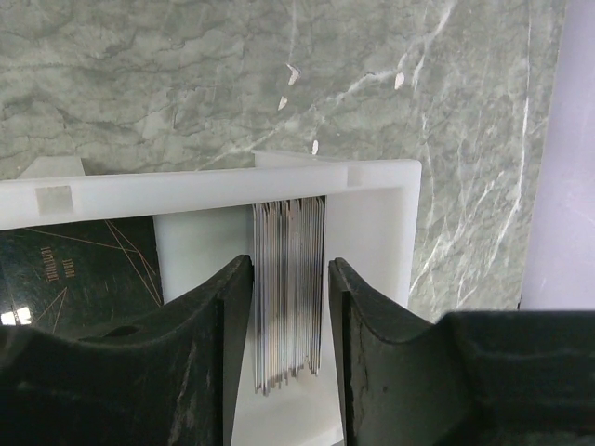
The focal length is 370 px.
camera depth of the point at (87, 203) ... 89 mm
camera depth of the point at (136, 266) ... 167 mm
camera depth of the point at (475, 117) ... 282 mm
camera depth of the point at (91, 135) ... 151 mm
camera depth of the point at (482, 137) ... 292 mm
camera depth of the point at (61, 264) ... 150 mm
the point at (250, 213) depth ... 198 mm
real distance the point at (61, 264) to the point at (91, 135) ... 55 mm
